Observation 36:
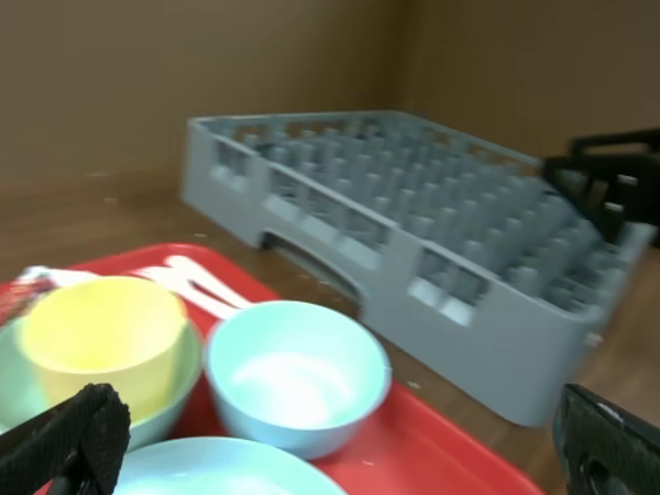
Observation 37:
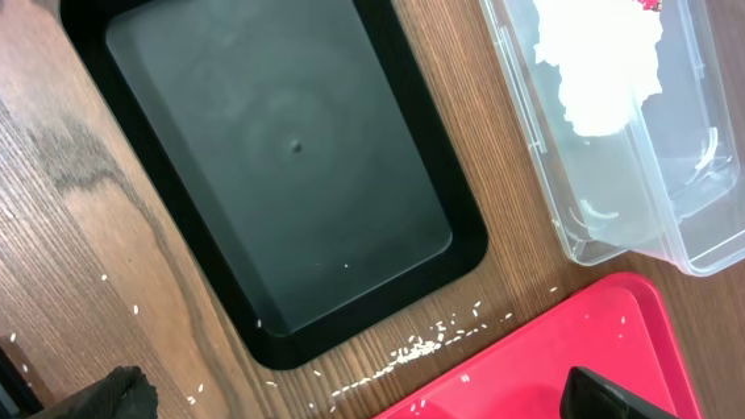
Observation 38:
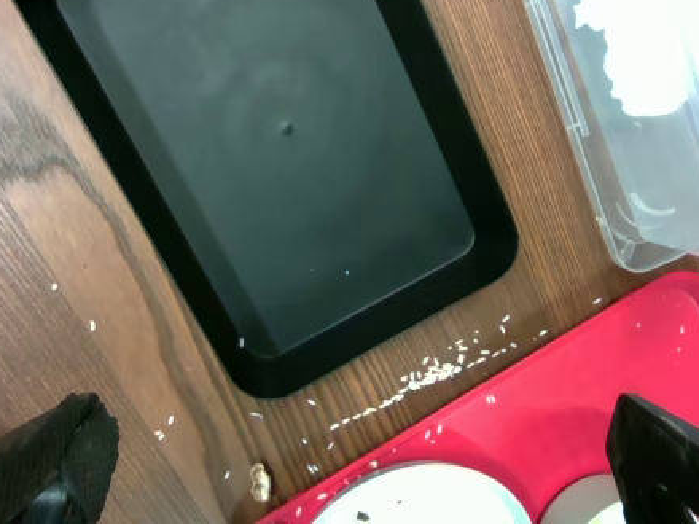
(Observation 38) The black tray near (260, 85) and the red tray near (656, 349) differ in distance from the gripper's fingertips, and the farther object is the red tray.
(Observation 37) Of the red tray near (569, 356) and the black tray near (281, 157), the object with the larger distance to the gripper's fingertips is the red tray.
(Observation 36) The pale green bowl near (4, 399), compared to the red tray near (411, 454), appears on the left side in the image.
